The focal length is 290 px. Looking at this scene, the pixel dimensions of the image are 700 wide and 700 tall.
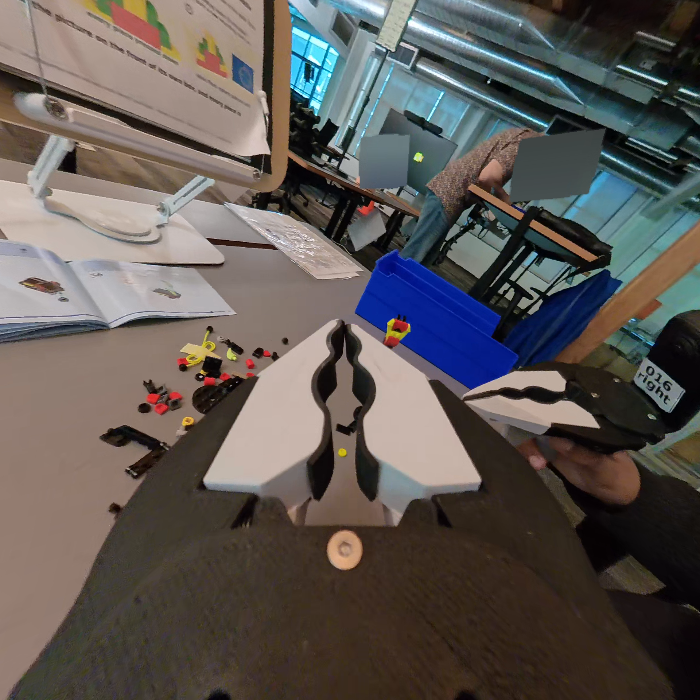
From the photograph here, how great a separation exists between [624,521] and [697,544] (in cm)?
5.2

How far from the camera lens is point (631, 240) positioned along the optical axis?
15.964 ft

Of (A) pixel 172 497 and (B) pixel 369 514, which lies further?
(B) pixel 369 514

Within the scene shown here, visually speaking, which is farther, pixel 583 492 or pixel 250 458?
pixel 583 492

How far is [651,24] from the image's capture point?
2.93 meters

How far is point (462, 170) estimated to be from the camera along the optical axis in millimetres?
1916

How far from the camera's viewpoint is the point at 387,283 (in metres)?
0.50

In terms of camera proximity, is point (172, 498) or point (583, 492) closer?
point (172, 498)

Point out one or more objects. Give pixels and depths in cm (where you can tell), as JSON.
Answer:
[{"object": "clear plastic bag", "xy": [299, 242]}, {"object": "blue bin", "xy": [435, 322], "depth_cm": 49.8}]

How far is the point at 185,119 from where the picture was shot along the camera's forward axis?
0.29 meters

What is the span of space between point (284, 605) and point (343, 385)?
32.4cm

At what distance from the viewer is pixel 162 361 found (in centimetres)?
26.8

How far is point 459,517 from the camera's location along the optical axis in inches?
2.32

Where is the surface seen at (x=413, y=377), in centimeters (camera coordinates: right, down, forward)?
(2.1, 0.9, 9.6)

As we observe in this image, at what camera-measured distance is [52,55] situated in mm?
212

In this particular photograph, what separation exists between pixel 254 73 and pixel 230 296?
262 mm

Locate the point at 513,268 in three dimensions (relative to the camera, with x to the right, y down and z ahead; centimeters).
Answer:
(136.5, -68.0, 245.2)

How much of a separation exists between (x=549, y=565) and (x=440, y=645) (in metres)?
0.03
